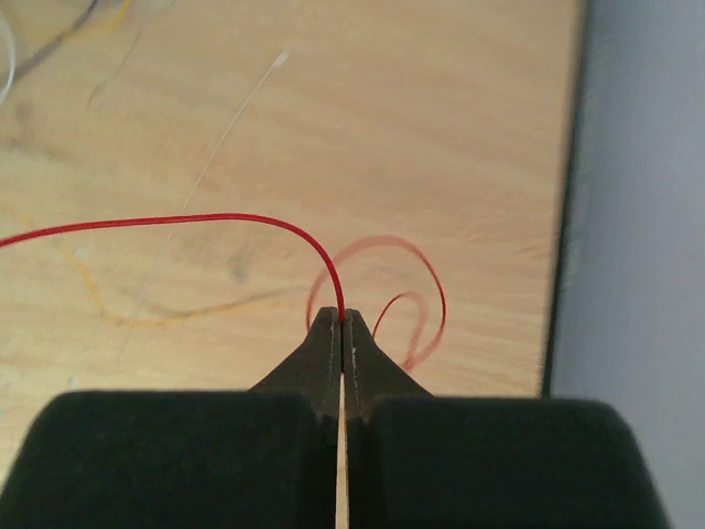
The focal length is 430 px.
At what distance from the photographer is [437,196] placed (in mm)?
382

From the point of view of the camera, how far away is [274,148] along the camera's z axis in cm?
32.7

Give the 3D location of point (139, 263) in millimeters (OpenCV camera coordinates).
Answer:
(-146, -2, 292)

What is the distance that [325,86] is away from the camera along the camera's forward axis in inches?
13.45

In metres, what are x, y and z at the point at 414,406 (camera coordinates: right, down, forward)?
(0.005, 0.011, 0.033)

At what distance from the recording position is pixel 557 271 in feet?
1.478

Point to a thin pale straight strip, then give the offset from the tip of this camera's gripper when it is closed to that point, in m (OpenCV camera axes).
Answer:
[282, 56], offset (-0.050, -0.179, 0.180)

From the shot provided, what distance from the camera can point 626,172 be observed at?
454 mm

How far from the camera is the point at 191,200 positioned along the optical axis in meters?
0.304

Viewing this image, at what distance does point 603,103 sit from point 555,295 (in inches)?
9.08

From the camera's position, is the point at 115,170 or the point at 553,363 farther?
the point at 553,363

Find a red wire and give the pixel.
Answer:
(199, 218)

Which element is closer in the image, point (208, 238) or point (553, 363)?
point (208, 238)

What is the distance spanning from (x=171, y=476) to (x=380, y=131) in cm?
35.6

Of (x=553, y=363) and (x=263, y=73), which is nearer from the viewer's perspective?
(x=263, y=73)

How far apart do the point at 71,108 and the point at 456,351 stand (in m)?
0.348

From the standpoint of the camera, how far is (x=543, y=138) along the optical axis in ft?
1.410

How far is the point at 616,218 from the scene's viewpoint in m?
0.459

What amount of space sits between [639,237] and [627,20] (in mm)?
246
